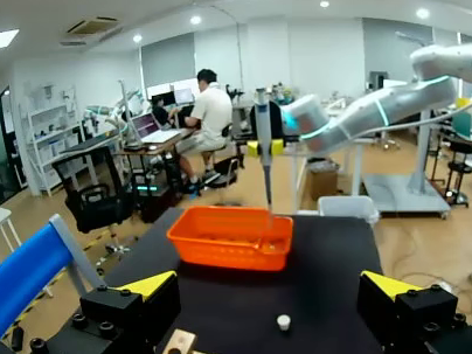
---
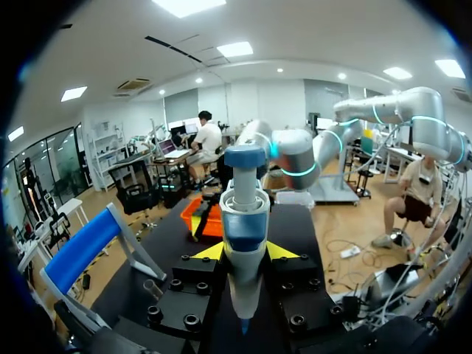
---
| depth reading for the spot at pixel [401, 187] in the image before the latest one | 2.1 m. |
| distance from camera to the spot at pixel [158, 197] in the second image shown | 1.6 m. |
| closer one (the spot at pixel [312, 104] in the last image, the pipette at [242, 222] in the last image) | The pipette at [242, 222] in the last image. |
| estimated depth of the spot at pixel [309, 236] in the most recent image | 0.5 m. |
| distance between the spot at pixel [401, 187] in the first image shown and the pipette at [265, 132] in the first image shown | 2.3 m. |
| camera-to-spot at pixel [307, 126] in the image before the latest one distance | 0.7 m. |
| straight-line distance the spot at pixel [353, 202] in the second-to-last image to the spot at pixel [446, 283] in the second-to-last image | 0.9 m. |
